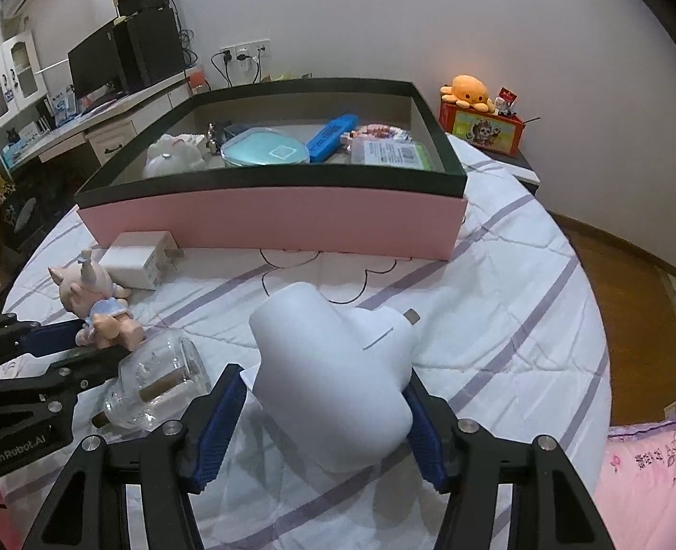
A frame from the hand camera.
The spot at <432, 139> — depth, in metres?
about 0.197 m
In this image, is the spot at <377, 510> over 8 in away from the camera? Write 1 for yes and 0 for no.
0
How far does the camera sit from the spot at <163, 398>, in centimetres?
about 11.1 cm
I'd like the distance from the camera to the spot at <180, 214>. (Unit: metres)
about 0.165 m
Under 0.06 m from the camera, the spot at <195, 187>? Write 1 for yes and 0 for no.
0
